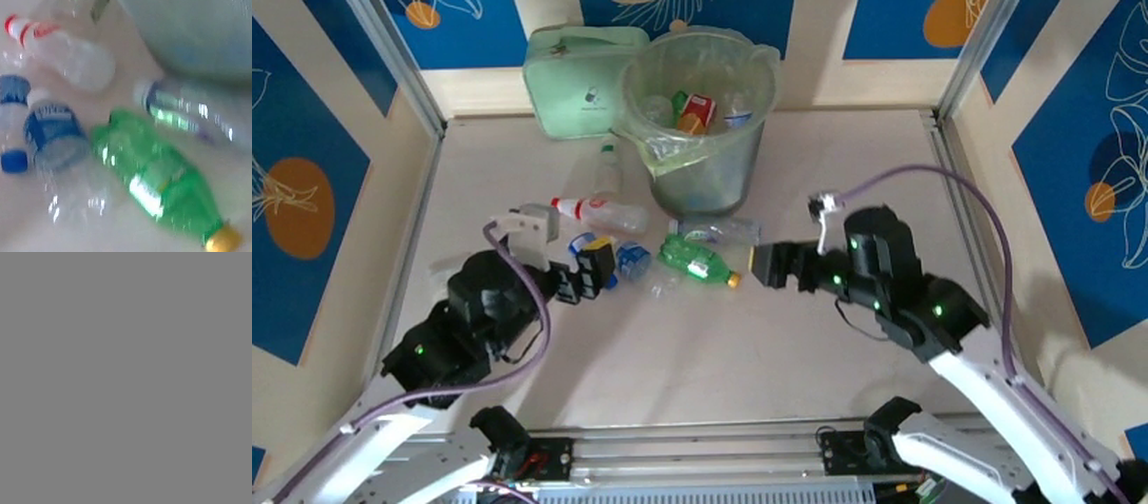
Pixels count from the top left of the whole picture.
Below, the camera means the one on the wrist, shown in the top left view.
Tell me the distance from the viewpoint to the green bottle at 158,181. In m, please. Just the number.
0.363
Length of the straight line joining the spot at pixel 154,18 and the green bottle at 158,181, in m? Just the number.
0.138
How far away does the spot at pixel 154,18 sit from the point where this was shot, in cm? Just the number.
35.1
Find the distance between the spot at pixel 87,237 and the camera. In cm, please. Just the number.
42.1
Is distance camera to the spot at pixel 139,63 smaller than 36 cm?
no
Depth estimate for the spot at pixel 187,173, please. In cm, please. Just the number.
36.6
